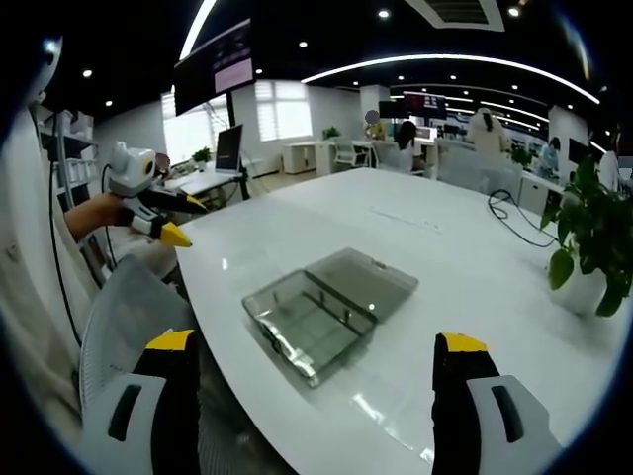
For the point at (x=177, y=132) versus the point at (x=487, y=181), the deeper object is the point at (x=177, y=132).
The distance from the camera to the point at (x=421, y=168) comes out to 2.08 meters.
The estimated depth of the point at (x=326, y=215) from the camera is 0.66 meters.
